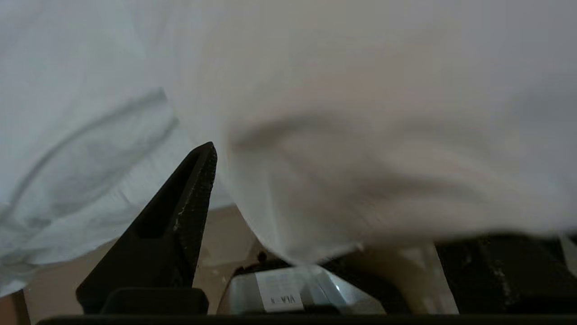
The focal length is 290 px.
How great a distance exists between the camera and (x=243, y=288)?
2.302ft

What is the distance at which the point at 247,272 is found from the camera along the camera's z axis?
2.355 feet

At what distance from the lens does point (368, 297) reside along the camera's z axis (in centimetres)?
59.6
